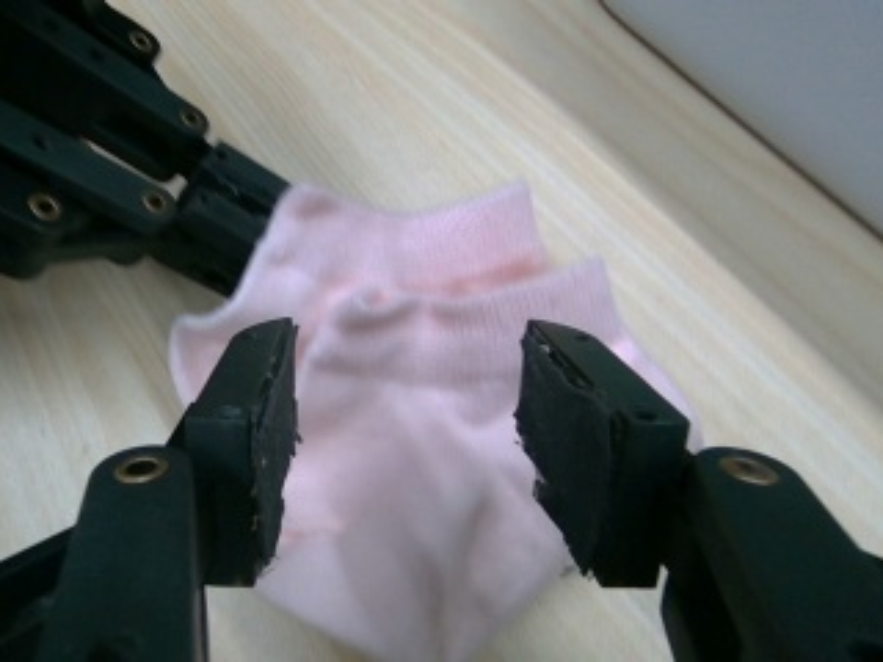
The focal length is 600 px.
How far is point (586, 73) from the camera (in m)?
0.199
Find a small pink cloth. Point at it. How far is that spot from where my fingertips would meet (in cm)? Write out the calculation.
Where the fingertips would meet: pixel (405, 365), depth ≈ 11.2 cm
Small pink cloth: pixel (420, 547), depth ≈ 13.8 cm
Ahead = object depth - fingertip depth = 13.8 - 11.2 = 2.6 cm
Right of the fingertips ≈ 0.6 cm
Down from the fingertips ≈ 4.4 cm
Total distance = √(ahead² + right² + down²) = √(2.6² + 0.6² + 4.4²) = 5.1 cm
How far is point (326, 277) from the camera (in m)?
0.147
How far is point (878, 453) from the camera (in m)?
0.147
